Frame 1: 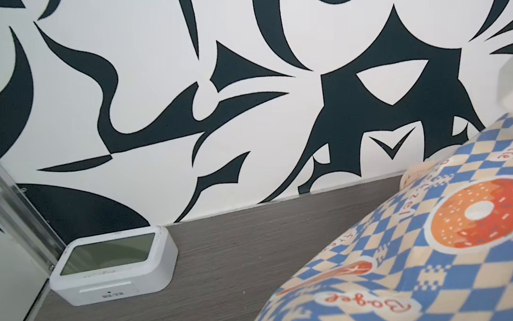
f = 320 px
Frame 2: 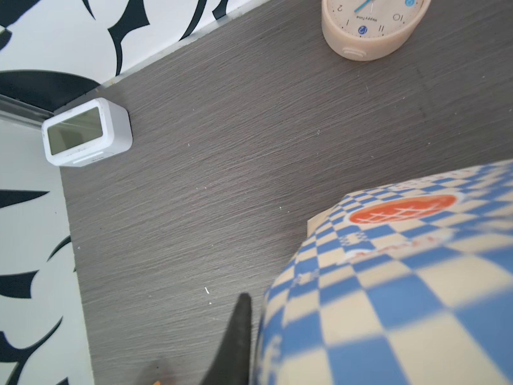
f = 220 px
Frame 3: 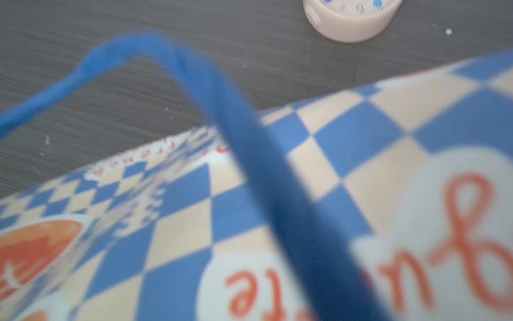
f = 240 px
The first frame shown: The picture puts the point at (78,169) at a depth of 21.8in.
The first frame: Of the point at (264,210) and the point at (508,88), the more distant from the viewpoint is the point at (264,210).
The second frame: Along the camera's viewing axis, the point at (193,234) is 13.3in out.
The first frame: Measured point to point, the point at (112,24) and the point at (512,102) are 18.0in apart.
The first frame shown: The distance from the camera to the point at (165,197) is 22.9in.
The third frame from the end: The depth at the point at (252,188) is 22.6in.
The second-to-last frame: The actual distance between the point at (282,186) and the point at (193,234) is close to 6.1in.
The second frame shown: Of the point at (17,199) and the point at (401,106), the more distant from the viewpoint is the point at (17,199).
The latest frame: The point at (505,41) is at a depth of 10.9in.
